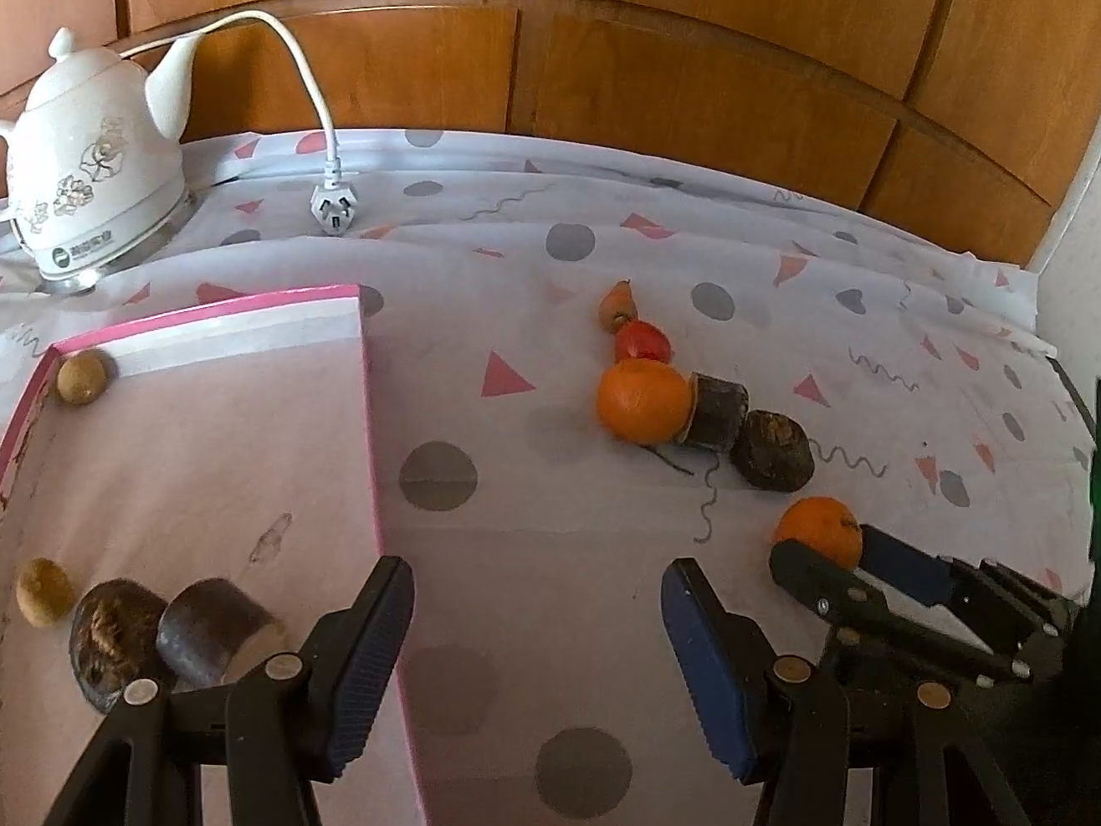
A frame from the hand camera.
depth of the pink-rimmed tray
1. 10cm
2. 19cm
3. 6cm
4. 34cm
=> 2. 19cm
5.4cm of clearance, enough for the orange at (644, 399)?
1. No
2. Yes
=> 2. Yes
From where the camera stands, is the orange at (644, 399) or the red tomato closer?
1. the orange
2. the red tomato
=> 1. the orange
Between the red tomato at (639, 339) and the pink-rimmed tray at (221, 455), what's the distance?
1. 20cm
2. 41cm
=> 1. 20cm
